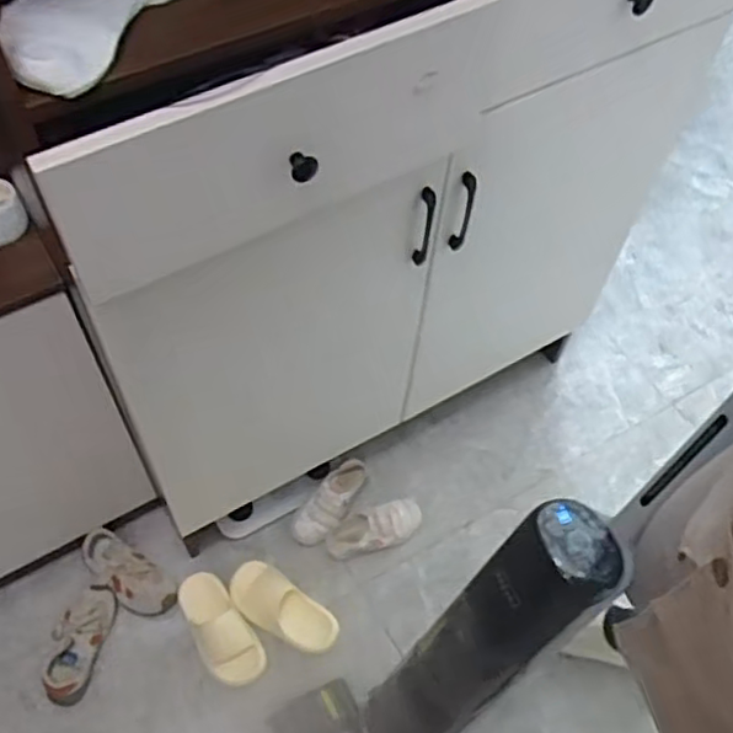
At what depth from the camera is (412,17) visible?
0.710 metres

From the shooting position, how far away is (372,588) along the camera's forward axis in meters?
1.465

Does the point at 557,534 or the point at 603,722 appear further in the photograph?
the point at 603,722

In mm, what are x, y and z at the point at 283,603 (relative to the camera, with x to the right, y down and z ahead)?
(-152, 435, 1414)

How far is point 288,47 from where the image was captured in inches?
28.24

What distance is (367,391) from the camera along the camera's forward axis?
1315 millimetres

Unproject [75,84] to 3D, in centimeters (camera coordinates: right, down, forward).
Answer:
(-23.5, -22.6, 64.0)

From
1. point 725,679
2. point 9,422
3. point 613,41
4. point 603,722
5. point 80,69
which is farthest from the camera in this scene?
point 603,722

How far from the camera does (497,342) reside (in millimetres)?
1414

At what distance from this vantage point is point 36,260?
0.964 meters

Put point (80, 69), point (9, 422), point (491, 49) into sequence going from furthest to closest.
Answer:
point (9, 422), point (491, 49), point (80, 69)

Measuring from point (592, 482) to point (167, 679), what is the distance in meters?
0.921

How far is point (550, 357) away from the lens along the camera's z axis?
1773 millimetres

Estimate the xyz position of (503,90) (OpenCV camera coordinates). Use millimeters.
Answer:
(153, -307, 897)

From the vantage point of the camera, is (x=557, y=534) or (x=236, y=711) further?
(x=236, y=711)

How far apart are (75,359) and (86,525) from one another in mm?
474

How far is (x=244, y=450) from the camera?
4.162ft

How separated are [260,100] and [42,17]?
184 millimetres

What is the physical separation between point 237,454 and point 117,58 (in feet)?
2.388

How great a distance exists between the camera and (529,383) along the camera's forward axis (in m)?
1.735

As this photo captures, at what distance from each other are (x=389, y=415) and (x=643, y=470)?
0.605m

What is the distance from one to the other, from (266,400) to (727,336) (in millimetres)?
1205

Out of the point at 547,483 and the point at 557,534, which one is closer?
the point at 557,534
